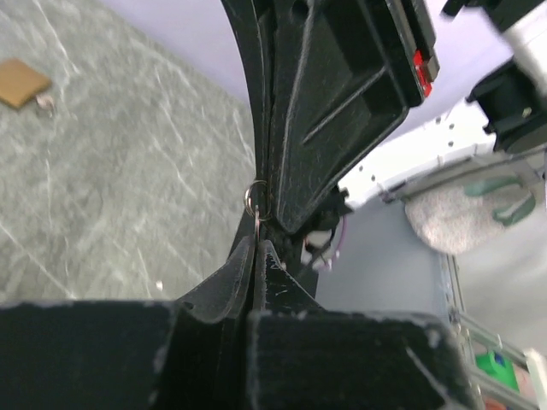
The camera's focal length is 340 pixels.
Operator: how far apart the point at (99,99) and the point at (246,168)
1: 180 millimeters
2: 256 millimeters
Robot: 2
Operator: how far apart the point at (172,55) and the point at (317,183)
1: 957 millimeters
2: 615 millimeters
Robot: 2
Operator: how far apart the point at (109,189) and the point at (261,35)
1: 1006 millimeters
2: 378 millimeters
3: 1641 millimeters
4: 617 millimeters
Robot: 2
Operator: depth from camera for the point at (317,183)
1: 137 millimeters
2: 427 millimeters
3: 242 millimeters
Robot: 1
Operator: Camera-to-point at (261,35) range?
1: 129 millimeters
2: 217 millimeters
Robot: 1
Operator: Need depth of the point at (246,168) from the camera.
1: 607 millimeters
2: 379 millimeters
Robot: 1
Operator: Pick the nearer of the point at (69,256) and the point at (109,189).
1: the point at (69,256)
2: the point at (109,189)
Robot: 1
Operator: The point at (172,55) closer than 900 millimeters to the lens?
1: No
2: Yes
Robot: 2
